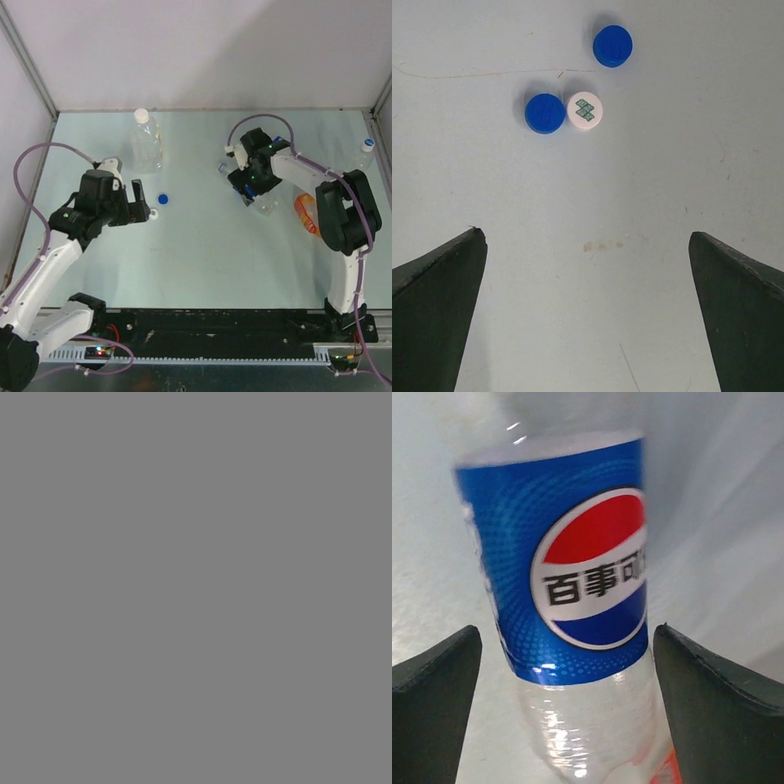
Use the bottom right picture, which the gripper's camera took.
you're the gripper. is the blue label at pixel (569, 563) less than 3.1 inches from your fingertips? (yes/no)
Yes
